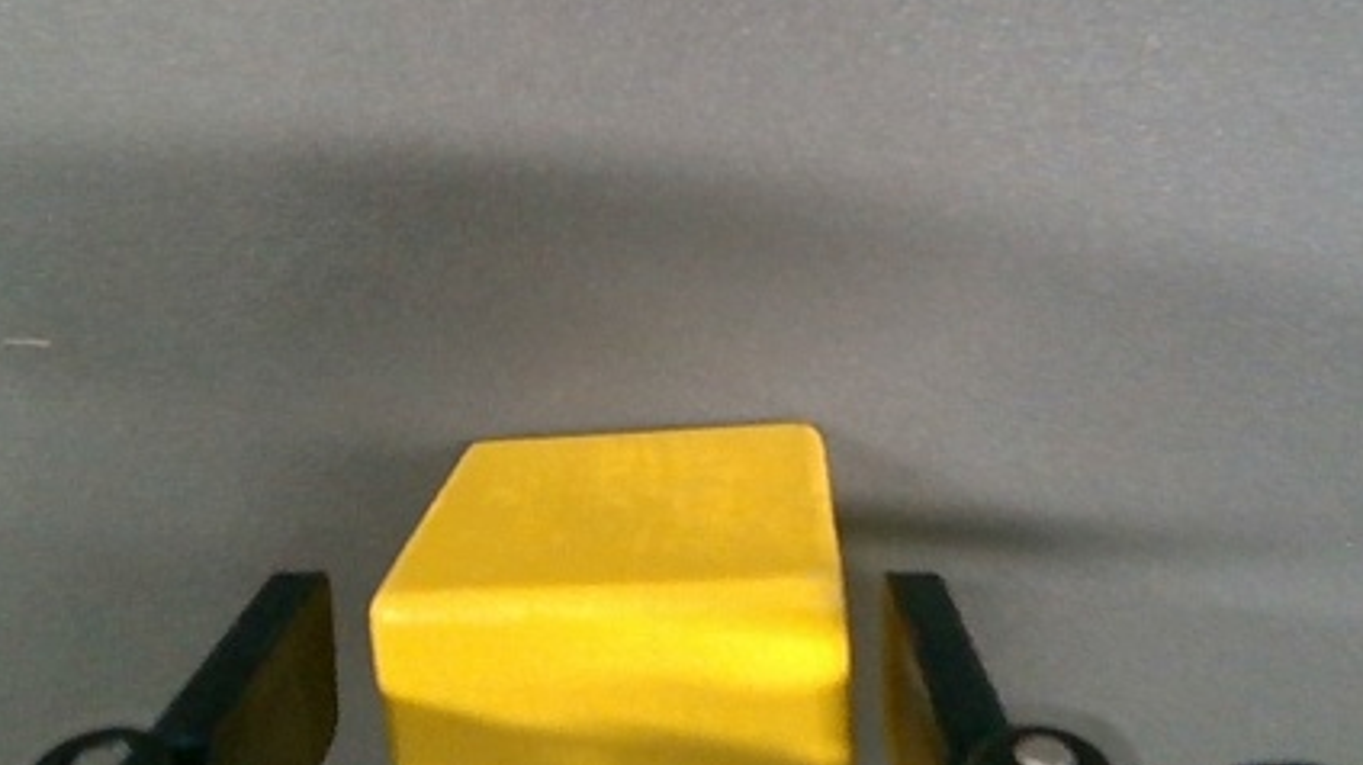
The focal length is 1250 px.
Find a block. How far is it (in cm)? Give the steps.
Pixel: (612, 660)
Opposite edges: (389, 719), (848, 691)
Apparent size = √((848 − 389)² + (719 − 691)²) = 460 px
Real size ≈ 4.6 cm
Distance = focal length × real size / apparent size = 1250 × 4.6 / 460 = 12.5 cm
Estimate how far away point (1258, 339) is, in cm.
16.8
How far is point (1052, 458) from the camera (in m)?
0.172
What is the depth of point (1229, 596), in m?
0.173
